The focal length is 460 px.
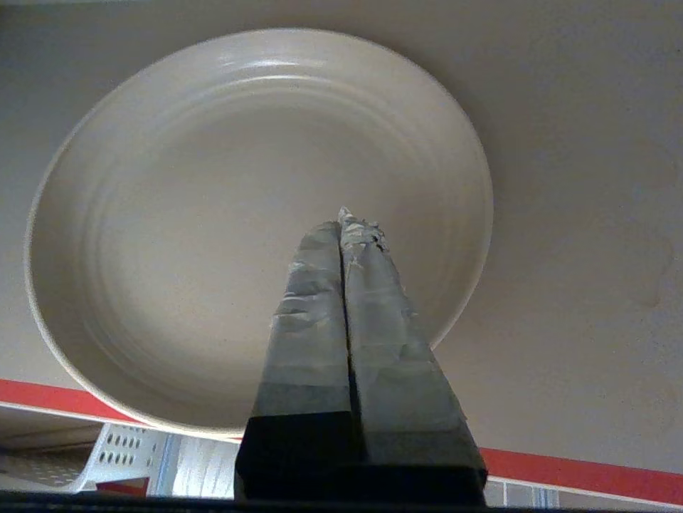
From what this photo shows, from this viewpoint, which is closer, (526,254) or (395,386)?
(395,386)

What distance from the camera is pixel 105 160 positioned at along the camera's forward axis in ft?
0.74

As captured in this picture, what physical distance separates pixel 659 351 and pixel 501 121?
0.408ft

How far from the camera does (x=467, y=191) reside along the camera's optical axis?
0.669 feet

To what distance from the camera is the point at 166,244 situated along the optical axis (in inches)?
8.49

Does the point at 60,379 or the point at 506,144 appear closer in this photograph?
the point at 60,379

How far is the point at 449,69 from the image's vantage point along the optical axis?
0.841 feet

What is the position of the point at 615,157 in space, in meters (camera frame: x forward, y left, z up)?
(0.226, -0.128, 0.047)

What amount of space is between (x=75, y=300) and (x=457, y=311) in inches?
6.31

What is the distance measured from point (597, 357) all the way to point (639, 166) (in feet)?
0.32

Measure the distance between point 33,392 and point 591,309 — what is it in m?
0.24

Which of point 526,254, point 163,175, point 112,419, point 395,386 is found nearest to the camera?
point 395,386

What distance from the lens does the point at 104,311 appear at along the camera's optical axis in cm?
19.5

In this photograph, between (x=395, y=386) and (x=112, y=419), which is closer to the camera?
(x=395, y=386)

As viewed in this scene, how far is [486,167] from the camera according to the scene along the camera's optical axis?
0.20m

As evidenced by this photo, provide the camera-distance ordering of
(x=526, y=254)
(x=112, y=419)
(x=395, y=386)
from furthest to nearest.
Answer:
(x=526, y=254) > (x=112, y=419) > (x=395, y=386)

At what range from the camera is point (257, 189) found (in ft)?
0.75

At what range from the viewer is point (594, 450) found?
17.1 cm

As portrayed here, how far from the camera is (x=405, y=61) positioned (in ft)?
0.76

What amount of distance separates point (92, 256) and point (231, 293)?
0.230 feet

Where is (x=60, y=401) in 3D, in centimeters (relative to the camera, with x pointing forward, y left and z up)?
(18.8, 12.1, -6.3)

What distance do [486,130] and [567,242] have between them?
6.9 cm

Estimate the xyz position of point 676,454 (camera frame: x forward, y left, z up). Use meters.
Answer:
(0.169, -0.116, -0.069)
